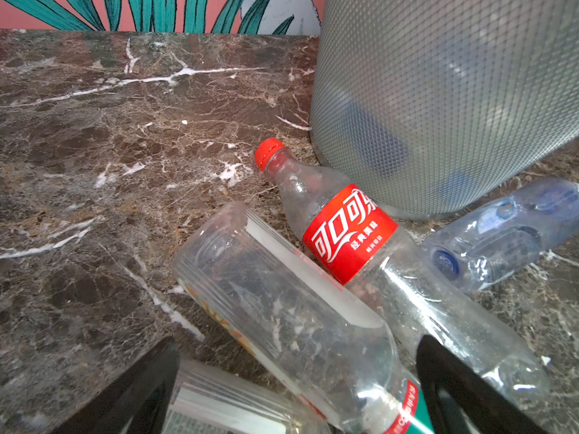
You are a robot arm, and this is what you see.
Is the point at (501, 360) in excess of 70 millimetres from the lens? Answer in JSON. Answer: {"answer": true}
Which sits in front relative to the camera, the point at (503, 285) or the point at (252, 274)? Answer in JSON. Answer: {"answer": "point at (252, 274)"}
For this image, is the point at (233, 320) less than 80 millimetres away from the camera? Answer in JSON. Answer: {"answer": false}
What's the depth to the point at (210, 38), in millimetres? Answer in JSON. Answer: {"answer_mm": 348}
how much further back is the point at (51, 293) compared to the point at (173, 376)
I need it in millimetres. Answer in JSON. Answer: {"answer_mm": 93}
